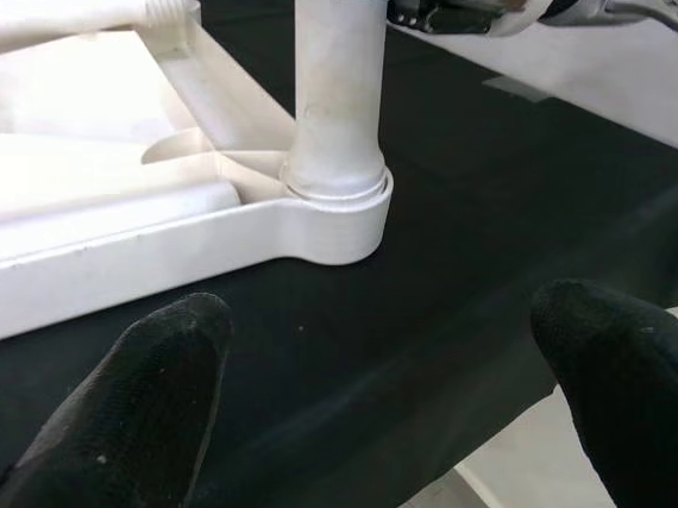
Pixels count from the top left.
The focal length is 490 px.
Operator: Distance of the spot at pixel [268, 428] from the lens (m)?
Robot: Roughly 0.18 m.
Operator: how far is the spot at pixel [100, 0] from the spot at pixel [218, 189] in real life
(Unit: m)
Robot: I'd say 0.19 m.
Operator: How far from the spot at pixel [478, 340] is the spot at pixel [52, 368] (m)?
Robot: It's about 0.18 m.
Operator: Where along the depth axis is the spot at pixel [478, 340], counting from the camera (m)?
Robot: It's about 0.23 m away.
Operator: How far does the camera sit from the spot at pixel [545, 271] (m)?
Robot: About 0.26 m.
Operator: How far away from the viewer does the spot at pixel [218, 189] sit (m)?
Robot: I'd estimate 0.22 m.
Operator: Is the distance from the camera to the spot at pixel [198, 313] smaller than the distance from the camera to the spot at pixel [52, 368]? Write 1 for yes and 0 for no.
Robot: 1
